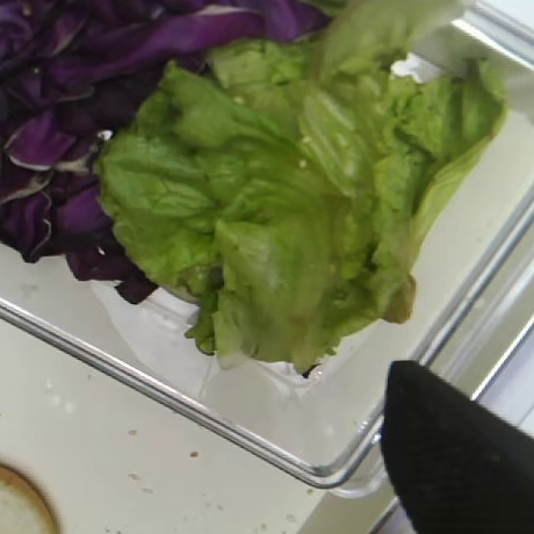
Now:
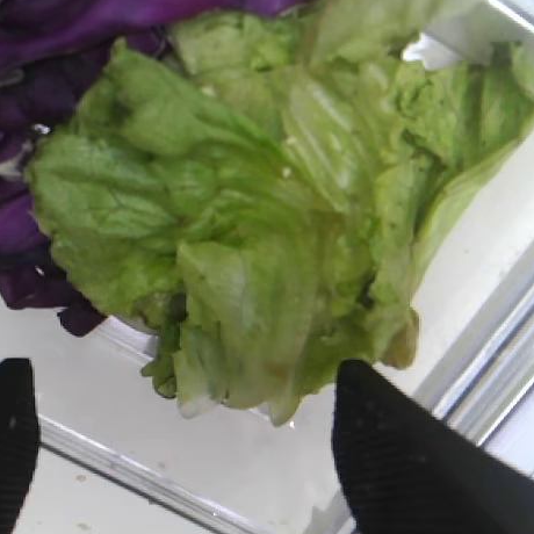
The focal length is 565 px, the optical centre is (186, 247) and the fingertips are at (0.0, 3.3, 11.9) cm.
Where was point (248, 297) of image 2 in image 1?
[273, 263]
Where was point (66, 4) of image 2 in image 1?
[127, 36]
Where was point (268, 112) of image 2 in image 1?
[287, 117]
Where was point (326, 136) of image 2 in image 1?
[334, 135]
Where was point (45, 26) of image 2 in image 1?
[111, 53]
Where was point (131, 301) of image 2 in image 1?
[177, 272]
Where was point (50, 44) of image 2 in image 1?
[116, 66]
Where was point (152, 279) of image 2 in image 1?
[194, 253]
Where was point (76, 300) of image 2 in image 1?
[131, 273]
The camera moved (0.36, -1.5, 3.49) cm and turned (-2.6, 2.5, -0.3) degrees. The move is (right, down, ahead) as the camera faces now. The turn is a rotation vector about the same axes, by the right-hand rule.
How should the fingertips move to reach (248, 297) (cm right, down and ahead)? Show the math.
In image 1: (273, 263)
Lens distortion: small
With the camera's turn undone = (273, 263) rotated by (2.6, -2.5, 0.3) degrees = (248, 238)
Disparity in y = 238 − 297 = -59 px
Pixels from centre = 238 − 247 = -9 px
Depth = (focal length × move down − pixels from centre × move ahead) ÷ disparity = (565 × (-1.5) − (-9) × 3.49) ÷ (-59) = (-847.5 − (-31.41)) ÷ (-59) = -816.09 ÷ (-59) = 13.8 cm
Right of the camera = (x − centre x) × depth ÷ focal length = (248 − 186) × 13.8 ÷ 565 = 1.5 cm
Down from the camera = (y − centre y) × depth ÷ focal length = (297 − 247) × 13.8 ÷ 565 = 1.2 cm
Offset = (right, down, depth) − fingertips = (1.5, 1.2, 13.8) − (0.0, 3.3, 11.9) = (1.5, -2.1, 1.9) cm
Would closing now pinch that exact spot? no
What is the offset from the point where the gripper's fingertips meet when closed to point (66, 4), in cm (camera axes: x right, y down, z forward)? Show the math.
In image 1: (127, 36)
Lens distortion: small
With the camera's turn undone = (127, 36) rotated by (2.6, -2.5, 0.3) degrees = (102, 5)
Disparity in x = 102 − 66 = 36 px
Pixels from centre = 102 − 186 = -84 px
Depth = (focal length × move right − pixels from centre × move ahead) ÷ disparity = (565 × 0.36 − (-84) × 3.49) ÷ 36 = (203.4 − (-293.16)) ÷ 36 = 496.56 ÷ 36 = 13.8 cm
Right of the camera = (x − centre x) × depth ÷ focal length = (66 − 186) × 13.8 ÷ 565 = -2.9 cm
Down from the camera = (y − centre y) × depth ÷ focal length = (4 − 247) × 13.8 ÷ 565 = -5.9 cm
Offset = (right, down, depth) − fingertips = (-2.9, -5.9, 13.8) − (0.0, 3.3, 11.9) = (-2.9, -9.2, 1.9) cm
Would closing now pinch that exact spot? no
